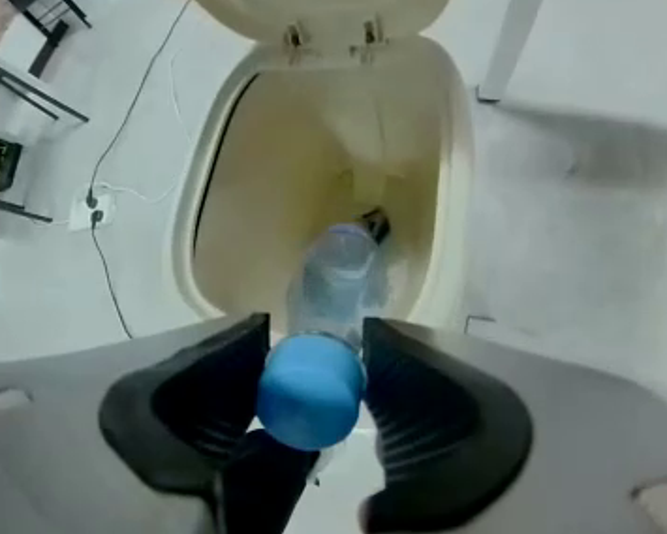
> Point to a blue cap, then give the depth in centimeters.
<310, 392>, 8.7 cm
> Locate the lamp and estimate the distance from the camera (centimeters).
I'd need a view that shows the lamp, and this one doesn't.
